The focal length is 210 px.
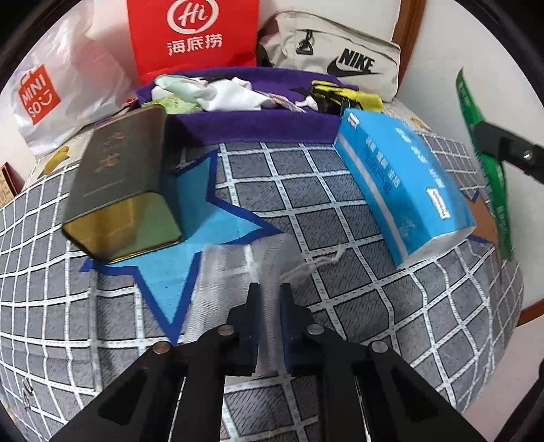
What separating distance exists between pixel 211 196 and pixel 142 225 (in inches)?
2.67

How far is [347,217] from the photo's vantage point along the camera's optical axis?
0.566 ft

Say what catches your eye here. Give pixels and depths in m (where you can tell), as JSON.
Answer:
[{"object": "blue star", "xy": [190, 238], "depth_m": 0.149}, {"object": "bed", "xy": [340, 211], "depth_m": 0.175}, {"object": "sheer mesh bag", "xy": [231, 268]}]

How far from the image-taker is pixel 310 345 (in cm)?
7.3

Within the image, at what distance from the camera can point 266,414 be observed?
9.3 cm

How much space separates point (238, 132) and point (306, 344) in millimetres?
198

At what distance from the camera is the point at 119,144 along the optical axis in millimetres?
111

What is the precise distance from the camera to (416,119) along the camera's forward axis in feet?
1.17

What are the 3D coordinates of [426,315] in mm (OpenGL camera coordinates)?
(134, -66, -130)

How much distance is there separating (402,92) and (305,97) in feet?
1.67

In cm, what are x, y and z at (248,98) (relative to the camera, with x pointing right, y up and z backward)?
(-2.4, 16.2, -20.7)

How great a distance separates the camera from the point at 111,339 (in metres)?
0.10

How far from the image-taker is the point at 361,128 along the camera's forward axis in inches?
6.34

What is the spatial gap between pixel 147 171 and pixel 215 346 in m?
0.10

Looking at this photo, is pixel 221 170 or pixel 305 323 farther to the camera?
pixel 221 170

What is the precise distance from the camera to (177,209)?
0.480ft

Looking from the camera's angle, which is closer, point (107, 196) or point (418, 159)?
point (107, 196)

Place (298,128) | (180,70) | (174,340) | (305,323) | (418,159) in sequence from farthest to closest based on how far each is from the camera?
1. (180,70)
2. (298,128)
3. (418,159)
4. (174,340)
5. (305,323)
